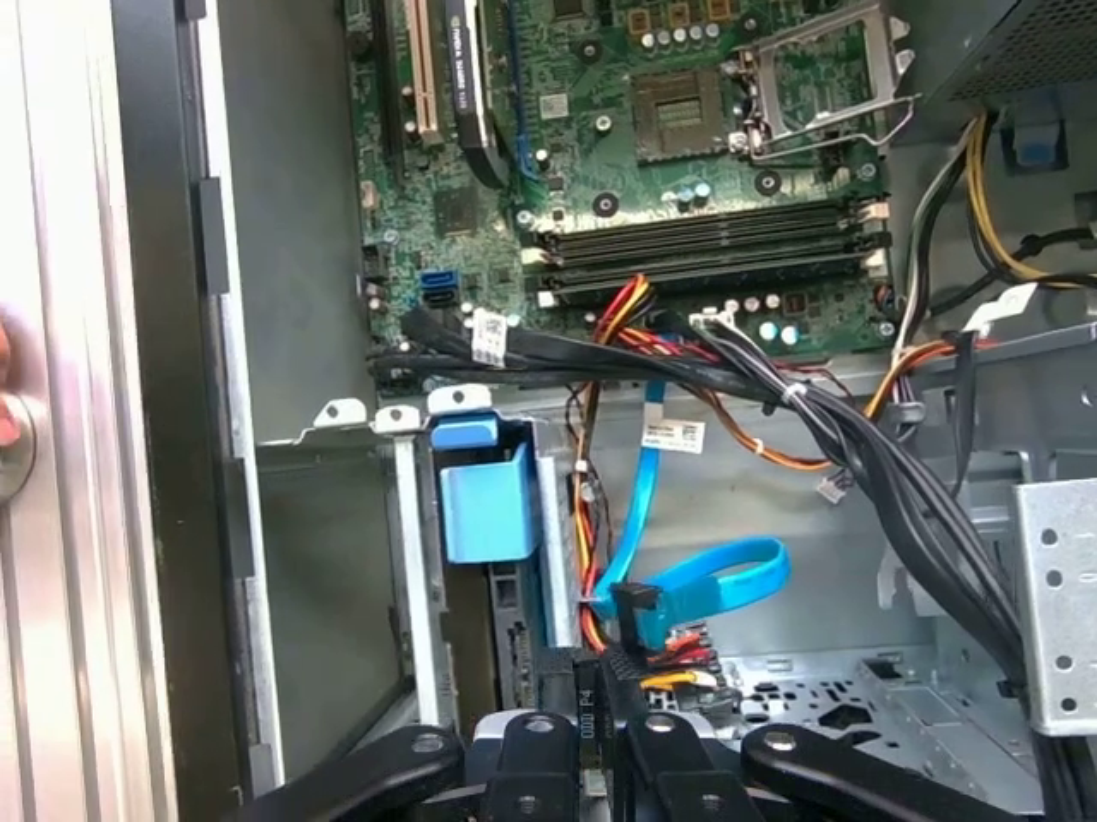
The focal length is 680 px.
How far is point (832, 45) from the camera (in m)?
0.30
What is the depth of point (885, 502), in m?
0.21
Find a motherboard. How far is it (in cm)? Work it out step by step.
Position in the image: (557, 149)
Edge pixels: (359, 179), (885, 179)
Apparent size = 885 - 359 = 526 px
Physical size ~ 24.7 cm
Distance from the camera = focal length * physical size / apparent size = 680 * 24.7 / 526 = 31.9 cm
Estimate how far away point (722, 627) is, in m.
0.33
